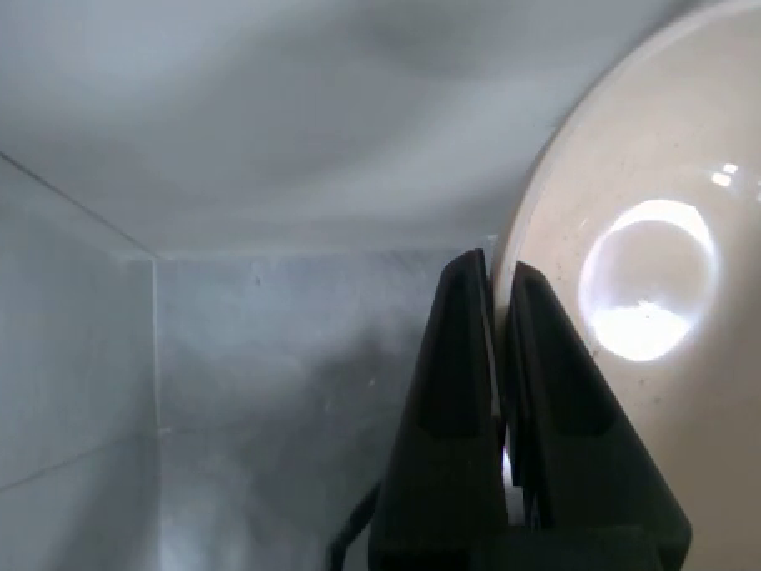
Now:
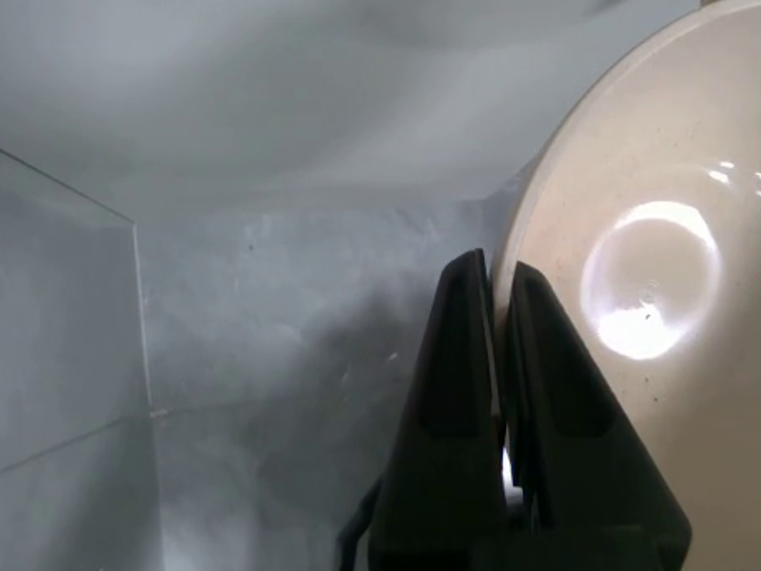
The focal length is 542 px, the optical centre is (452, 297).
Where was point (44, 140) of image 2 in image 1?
[102, 200]
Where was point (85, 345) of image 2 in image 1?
[109, 368]
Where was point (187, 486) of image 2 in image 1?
[187, 501]
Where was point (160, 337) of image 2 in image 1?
[170, 361]
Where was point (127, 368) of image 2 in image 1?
[140, 389]
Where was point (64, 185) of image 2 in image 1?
[106, 230]
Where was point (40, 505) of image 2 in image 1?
[69, 508]
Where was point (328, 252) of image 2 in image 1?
[327, 288]
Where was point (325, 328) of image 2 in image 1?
[321, 358]
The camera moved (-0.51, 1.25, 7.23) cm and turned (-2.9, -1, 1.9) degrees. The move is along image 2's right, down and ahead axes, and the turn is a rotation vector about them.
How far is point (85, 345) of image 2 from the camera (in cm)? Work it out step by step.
Same point in image 1: (109, 368)
Lens distortion: small
With the camera's turn undone = (109, 368) rotated by (2.9, 1, -1.9) degrees = (126, 351)
Parallax in x = 126 − 85 = 41 px
Pixels from centre = 126 − 452 = -326 px
Depth = (focal length × move right − pixels from centre × move ahead) / parallax = (542 × (-0.51) − (-326) × 7.23) / 41 = (-276.42 − (-2356.98)) / 41 = 2080.56 / 41 = 50.7 cm
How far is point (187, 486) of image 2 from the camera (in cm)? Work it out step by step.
Same point in image 1: (187, 501)
Lens distortion: small
With the camera's turn undone = (187, 501) rotated by (2.9, 1, -1.9) degrees = (209, 477)
Parallax in x = 209 − 187 = 22 px
Pixels from centre = 209 − 452 = -243 px
Depth = (focal length × move right − pixels from centre × move ahead) / parallax = (542 × (-0.51) − (-243) × 7.23) / 22 = (-276.42 − (-1756.89)) / 22 = 1480.47 / 22 = 67.3 cm
